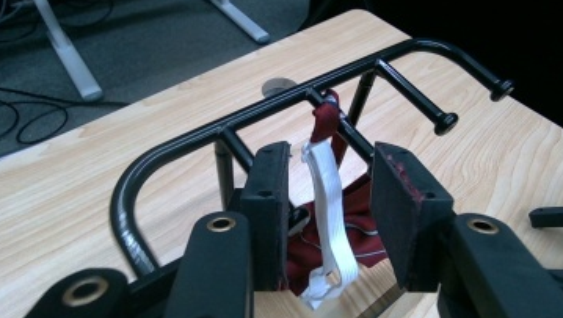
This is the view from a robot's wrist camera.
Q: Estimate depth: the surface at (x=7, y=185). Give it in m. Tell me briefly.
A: The depth of the surface at (x=7, y=185) is 0.331m.
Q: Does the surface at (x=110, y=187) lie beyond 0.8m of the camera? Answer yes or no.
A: No.
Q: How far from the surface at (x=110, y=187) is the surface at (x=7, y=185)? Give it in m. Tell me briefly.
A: The vector from the surface at (x=7, y=185) to the surface at (x=110, y=187) has a length of 0.093m.
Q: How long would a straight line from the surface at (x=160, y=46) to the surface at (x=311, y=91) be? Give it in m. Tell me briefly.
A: Taking depth into account, the surface at (x=160, y=46) and the surface at (x=311, y=91) are 1.551m apart.
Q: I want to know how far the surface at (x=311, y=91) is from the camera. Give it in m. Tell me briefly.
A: The camera sees the surface at (x=311, y=91) at a depth of 0.153m.
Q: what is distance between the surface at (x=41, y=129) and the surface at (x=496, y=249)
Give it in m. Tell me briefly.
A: Measured in 3D, the distance from the surface at (x=41, y=129) to the surface at (x=496, y=249) is 1.439m.
